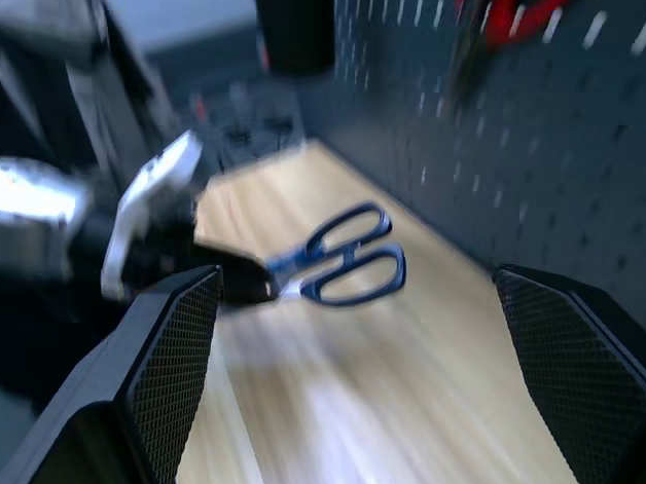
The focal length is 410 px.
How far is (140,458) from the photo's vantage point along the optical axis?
0.06 meters

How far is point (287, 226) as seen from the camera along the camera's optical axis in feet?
1.55

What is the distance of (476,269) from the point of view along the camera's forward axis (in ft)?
1.20

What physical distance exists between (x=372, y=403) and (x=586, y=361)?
0.23m

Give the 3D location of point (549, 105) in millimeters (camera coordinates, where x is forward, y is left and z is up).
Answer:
(232, -130, 79)

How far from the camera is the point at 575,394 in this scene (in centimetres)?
7.4

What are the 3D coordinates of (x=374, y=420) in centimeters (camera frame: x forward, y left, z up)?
(27.5, -3.5, -12.2)

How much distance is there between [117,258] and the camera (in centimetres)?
23.9

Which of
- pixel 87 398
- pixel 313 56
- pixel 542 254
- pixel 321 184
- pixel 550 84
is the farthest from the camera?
pixel 321 184

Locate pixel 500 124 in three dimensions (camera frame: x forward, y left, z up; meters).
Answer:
(0.272, -0.119, 0.079)

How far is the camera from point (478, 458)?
24.6cm

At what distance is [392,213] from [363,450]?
0.857 feet

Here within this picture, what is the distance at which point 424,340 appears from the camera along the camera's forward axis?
0.32 metres

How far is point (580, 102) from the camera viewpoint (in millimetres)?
214

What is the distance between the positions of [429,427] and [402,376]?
0.04 m

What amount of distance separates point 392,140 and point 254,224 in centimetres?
19.0

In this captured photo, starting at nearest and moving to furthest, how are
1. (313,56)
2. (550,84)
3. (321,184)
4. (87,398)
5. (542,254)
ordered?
(87,398) < (550,84) < (542,254) < (313,56) < (321,184)

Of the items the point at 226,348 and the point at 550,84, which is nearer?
the point at 550,84

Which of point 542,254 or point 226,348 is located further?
point 226,348

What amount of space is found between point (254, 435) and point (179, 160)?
0.19 metres

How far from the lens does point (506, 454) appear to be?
0.806 feet

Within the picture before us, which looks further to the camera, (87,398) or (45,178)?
(45,178)
